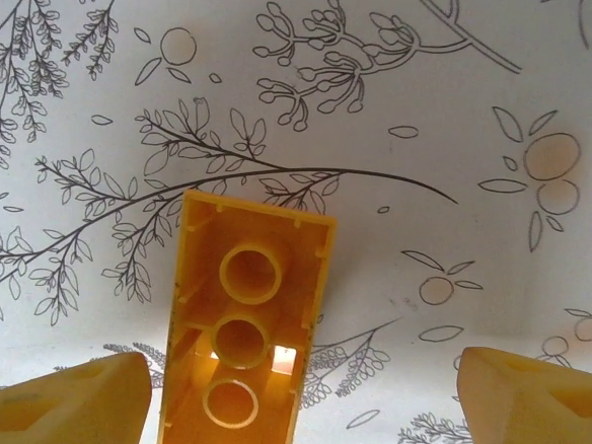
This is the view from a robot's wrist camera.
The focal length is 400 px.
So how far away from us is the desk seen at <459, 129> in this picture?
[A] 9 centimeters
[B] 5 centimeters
A
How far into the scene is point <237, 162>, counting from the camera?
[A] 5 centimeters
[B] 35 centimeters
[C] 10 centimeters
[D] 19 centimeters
C
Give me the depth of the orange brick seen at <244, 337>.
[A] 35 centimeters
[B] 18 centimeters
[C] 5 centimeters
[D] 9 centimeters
D
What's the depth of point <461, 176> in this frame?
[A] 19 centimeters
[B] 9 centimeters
B
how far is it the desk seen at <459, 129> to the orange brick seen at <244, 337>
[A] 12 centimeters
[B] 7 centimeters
B
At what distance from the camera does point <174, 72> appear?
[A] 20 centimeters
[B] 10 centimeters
B
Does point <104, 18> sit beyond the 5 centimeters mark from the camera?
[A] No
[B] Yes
B
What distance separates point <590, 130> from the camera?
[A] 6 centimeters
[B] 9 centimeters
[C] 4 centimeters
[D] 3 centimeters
B
